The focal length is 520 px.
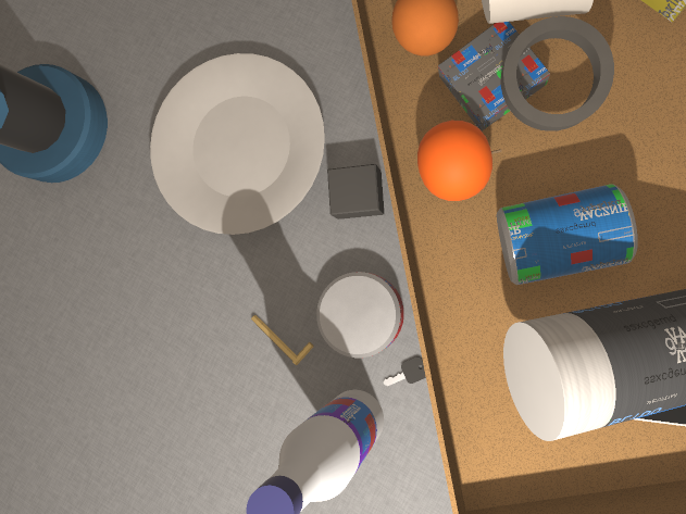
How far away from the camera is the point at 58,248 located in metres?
0.65

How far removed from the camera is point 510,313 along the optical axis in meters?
0.51

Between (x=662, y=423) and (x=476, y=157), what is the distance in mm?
304

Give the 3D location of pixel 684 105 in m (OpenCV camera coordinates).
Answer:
(0.335, -0.149, 0.481)

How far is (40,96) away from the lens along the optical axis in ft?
1.91

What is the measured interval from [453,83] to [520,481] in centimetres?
39.8

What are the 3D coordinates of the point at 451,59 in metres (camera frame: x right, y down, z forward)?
(0.109, -0.197, 0.512)

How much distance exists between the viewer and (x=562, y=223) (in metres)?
0.43

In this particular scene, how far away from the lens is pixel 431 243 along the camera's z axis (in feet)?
1.75

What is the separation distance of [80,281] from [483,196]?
18.29 inches

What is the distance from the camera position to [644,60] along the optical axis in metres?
0.49

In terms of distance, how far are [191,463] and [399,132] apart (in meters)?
0.42

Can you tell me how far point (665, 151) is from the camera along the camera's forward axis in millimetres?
483

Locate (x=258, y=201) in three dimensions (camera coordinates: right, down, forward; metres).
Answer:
(-0.090, -0.060, 0.579)

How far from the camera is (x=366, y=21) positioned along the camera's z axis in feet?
1.82

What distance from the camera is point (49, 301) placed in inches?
25.29
